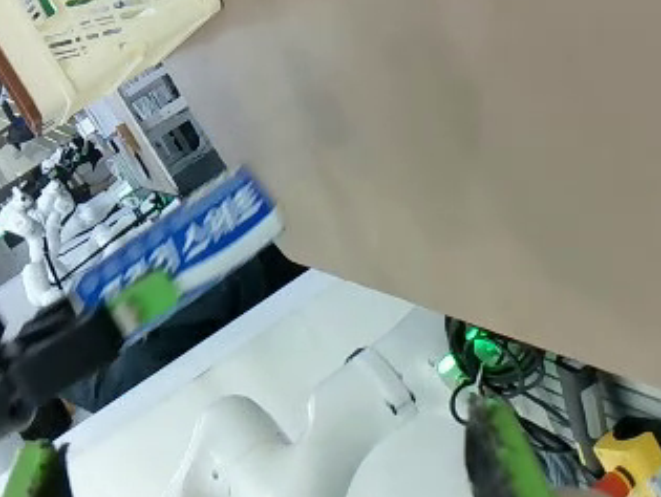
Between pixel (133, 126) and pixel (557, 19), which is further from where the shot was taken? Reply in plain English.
Pixel (133, 126) is the farther one.
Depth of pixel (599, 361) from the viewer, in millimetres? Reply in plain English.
Pixel (599, 361) sits about 476 millimeters away.
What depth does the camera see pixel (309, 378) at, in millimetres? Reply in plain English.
Pixel (309, 378) sits about 2052 millimeters away.
